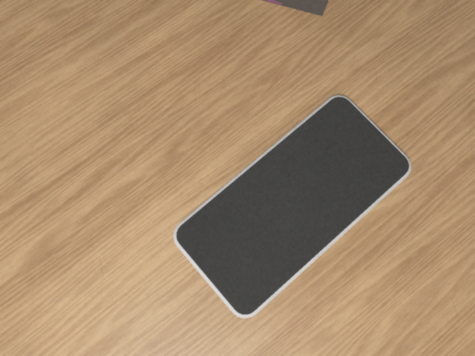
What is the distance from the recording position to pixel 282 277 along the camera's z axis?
1.035ft

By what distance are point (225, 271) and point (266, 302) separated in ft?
0.106

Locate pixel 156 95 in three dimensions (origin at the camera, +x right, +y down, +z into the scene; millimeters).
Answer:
(-59, -60, 357)

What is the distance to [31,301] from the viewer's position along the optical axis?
31.8 cm

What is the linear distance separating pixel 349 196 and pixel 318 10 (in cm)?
14.4

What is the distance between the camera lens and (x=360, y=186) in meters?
0.332

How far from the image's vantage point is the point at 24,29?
0.370m

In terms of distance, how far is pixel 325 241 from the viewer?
32.2cm

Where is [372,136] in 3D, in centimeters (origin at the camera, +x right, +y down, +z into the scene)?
(9.3, -2.9, 34.2)

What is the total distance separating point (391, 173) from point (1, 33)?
30.2 centimetres

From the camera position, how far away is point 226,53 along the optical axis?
366 millimetres

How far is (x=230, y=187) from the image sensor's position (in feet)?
1.085

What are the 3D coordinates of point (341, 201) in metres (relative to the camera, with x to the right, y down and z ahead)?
(0.070, 0.016, 0.329)

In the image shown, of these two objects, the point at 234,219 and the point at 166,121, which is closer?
the point at 234,219

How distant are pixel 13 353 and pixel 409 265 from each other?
260mm

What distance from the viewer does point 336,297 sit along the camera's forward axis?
0.320 meters

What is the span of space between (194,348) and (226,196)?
0.099 metres

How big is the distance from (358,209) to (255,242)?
7.2 centimetres

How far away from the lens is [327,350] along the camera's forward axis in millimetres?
312

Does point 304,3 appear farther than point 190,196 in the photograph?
Yes
